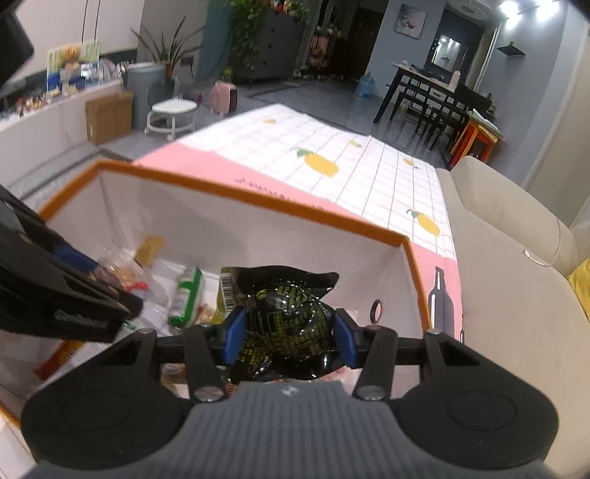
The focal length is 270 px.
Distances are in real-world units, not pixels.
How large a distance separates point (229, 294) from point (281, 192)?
31.8 cm

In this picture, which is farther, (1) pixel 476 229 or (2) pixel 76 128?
(2) pixel 76 128

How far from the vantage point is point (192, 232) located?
0.25 m

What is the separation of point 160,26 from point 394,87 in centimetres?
235.9

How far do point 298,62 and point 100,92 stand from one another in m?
3.28

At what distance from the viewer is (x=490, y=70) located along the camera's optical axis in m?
2.27

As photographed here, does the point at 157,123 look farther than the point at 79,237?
Yes

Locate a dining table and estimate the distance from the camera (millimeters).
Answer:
(434, 83), 2213 millimeters

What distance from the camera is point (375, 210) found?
1.529 ft

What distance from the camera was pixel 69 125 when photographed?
3.367ft

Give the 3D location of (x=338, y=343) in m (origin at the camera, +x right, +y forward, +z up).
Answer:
(0.021, 0.114, -0.041)

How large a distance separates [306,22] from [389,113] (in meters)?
1.73

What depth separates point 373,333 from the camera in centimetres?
9.5

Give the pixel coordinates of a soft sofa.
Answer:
[516, 258]

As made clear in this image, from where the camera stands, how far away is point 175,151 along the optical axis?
0.46m

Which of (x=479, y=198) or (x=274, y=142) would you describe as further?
(x=479, y=198)

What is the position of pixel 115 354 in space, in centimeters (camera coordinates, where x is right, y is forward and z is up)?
(-5.6, 7.1, -3.4)

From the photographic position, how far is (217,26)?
1914 millimetres

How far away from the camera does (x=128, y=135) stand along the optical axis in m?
1.30
